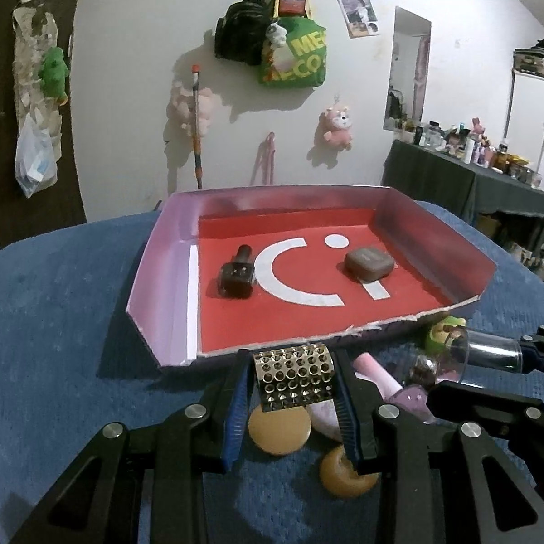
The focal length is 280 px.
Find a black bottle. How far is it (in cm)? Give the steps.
Position in the image: (238, 276)
Opposite edges: (221, 270), (254, 272)
Size in pixels = √((254 - 221)² + (272 - 270)²) = 33 px
Physical size ≈ 3.3 cm
Distance from the camera = focal length · physical size / size in pixels = 280 · 3.3 / 33 = 28.0 cm
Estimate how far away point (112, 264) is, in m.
0.302
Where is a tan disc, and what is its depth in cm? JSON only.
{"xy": [279, 428], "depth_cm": 15.3}
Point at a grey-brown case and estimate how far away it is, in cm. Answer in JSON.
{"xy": [368, 265], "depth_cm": 29.9}
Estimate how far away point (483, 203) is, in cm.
109.3
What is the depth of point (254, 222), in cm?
36.1
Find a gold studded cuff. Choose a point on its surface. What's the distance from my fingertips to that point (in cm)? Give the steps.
Where the fingertips would meet: pixel (289, 359), depth ≈ 13.1 cm
Gold studded cuff: pixel (293, 377), depth ≈ 10.2 cm
Ahead = object depth - fingertip depth = 10.2 - 13.1 = -2.9 cm
Right of the fingertips ≈ 0.2 cm
Down from the fingertips ≈ -0.1 cm
Total distance = √(ahead² + right² + down²) = √((-2.9)² + 0.2² + (-0.1)²) = 2.9 cm
